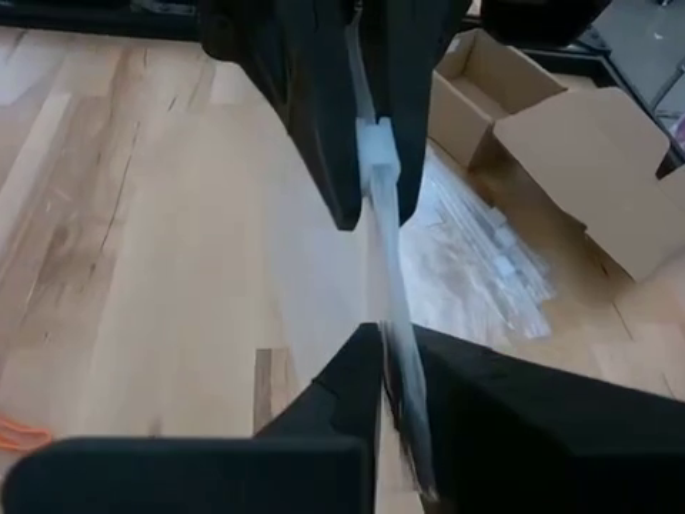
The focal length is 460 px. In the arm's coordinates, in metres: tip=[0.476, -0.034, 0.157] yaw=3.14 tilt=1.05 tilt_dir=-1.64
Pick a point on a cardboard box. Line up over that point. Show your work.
Cardboard box: at (567, 157)
Where the gripper would land: (326, 494)
Offset right in the picture: about 0.171 m
Offset up in the picture: about 0.221 m
Picture right, in the arm's axes = (cos(yaw), sin(yaw)) = (cos(3.14), sin(3.14)) = (-1.000, 0.002)
Picture up, in the arm's axes = (-sin(yaw), cos(yaw)) = (-0.002, -1.000)
Move = offset right * picture right + offset up * picture up = 0.171 * (-1.000, 0.002) + 0.221 * (-0.002, -1.000) = (-0.171, -0.221) m
Target = tip + move = (0.476, -0.034) + (-0.171, -0.221) = (0.305, -0.255) m
Length of the move = sqrt((-0.171)^2 + (-0.221)^2) = 0.279 m
Lined up before the move (within 0.02 m)? 0.279 >= 0.02, so no
